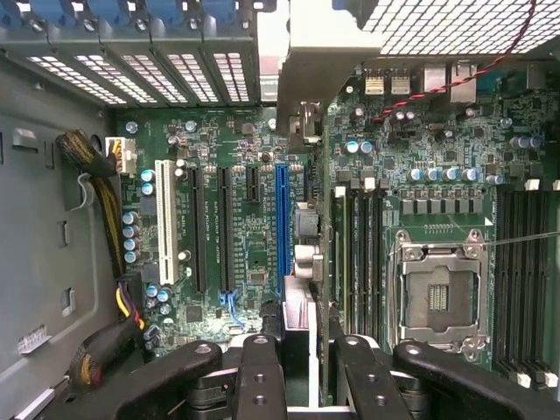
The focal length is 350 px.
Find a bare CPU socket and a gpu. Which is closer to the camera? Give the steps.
Bare CPU socket: pixel (437, 293), depth ≈ 25.5 cm
Gpu: pixel (300, 317), depth ≈ 12.3 cm
Compare the depths: 12.3 < 25.5
Answer: gpu
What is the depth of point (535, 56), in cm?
21.6
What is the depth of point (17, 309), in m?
0.153
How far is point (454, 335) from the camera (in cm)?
25.6
